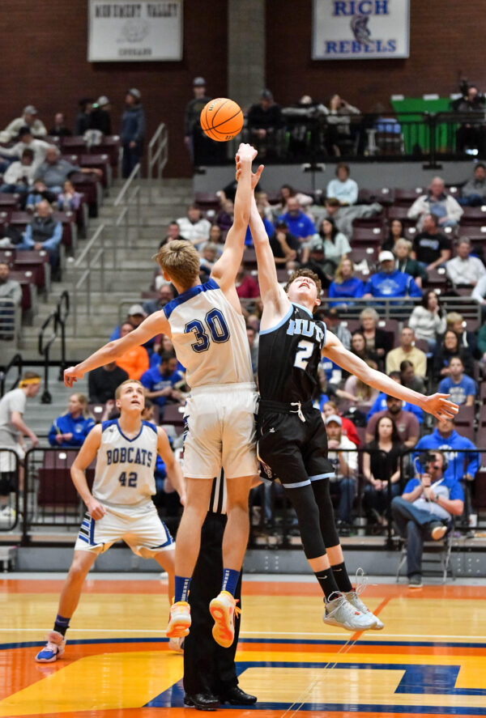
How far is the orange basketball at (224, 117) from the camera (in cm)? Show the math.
Endpoints: (221, 98), (221, 142)
Real span ≈ 26.1 cm
Span in the image = 142 - 98 = 44 px
Focal length ≈ 1170 px
Distance from the camera = focal length · real span / span in the image = 1170 · 26.1 / 44 = 694.0 cm
